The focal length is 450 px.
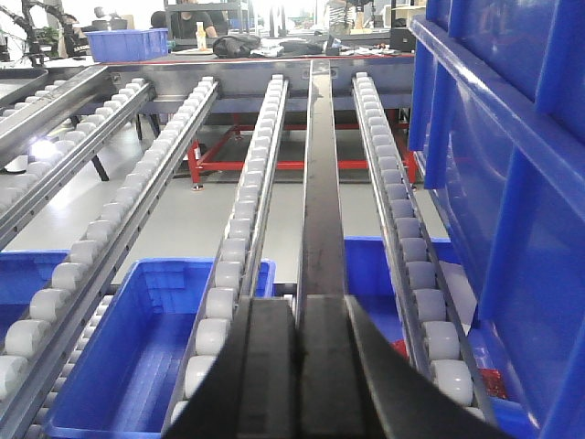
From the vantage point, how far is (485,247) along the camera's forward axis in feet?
1.177

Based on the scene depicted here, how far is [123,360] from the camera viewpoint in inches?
37.57

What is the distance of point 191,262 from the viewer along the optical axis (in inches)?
41.88

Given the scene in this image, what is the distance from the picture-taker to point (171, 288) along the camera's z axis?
1.104m

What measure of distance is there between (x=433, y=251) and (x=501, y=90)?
0.587ft

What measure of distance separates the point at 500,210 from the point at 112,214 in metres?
0.406

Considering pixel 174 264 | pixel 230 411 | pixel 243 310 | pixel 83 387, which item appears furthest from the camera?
pixel 174 264

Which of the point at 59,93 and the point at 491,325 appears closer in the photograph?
the point at 491,325

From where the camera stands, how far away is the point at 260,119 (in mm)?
844

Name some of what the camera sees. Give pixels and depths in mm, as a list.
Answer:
- dark steel rail (321, 202): 474 mm
- tall blue bin (513, 183): 278 mm

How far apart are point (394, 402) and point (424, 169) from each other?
51.6cm

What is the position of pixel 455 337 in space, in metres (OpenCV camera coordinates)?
(0.123, 0.100, 0.342)

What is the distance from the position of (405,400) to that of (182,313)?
111.5 cm

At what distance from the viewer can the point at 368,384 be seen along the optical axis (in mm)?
78

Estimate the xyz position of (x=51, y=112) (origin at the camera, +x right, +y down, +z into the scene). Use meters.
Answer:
(-0.430, -0.164, 0.816)

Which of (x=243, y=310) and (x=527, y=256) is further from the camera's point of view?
(x=527, y=256)

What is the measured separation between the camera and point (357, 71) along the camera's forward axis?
3.284ft

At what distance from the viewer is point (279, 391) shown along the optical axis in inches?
3.10
